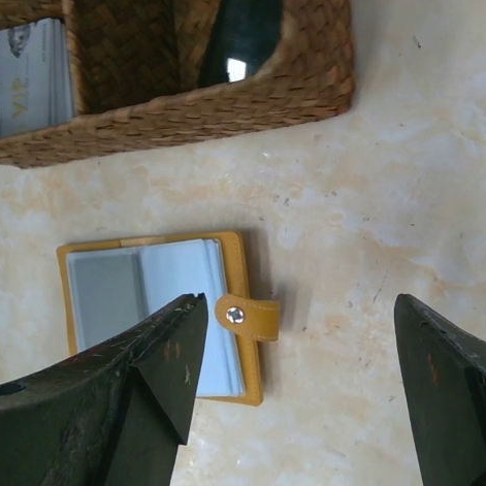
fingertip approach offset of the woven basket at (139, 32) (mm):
162
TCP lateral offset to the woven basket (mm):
left by 87
